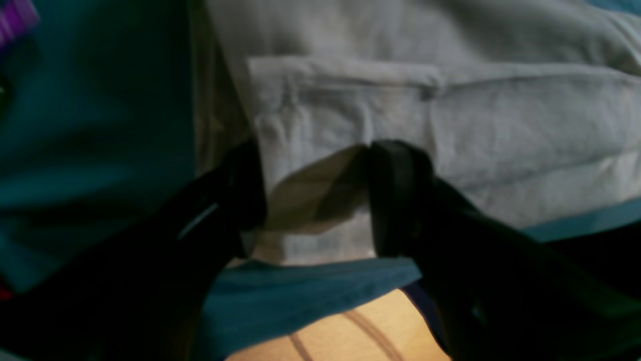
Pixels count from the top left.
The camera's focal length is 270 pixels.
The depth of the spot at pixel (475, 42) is 0.127 meters.
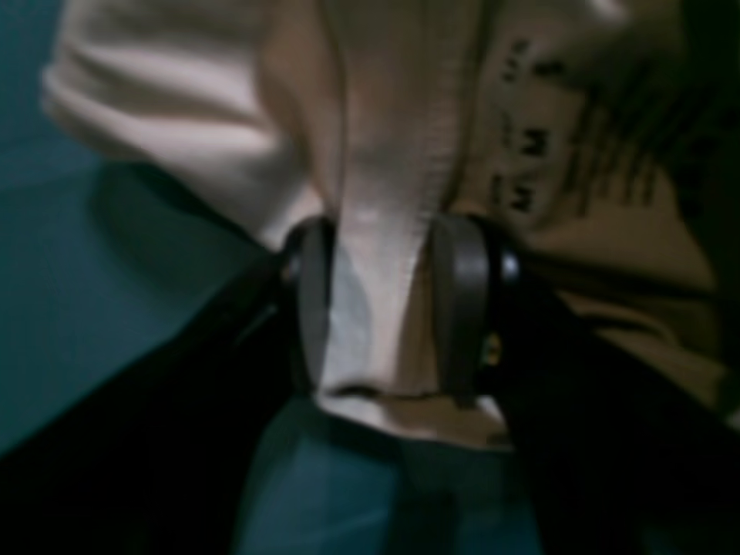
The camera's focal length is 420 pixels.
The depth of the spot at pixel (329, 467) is 0.134 meters.
